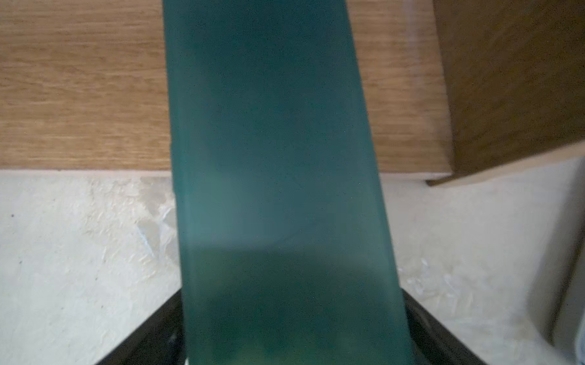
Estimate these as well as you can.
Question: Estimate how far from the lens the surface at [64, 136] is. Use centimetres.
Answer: 11.1cm.

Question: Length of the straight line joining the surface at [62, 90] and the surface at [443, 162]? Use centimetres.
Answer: 19.5cm.

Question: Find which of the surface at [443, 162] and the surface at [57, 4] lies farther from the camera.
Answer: The surface at [57, 4].

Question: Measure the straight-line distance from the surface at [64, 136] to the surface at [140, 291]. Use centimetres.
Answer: 8.4cm.

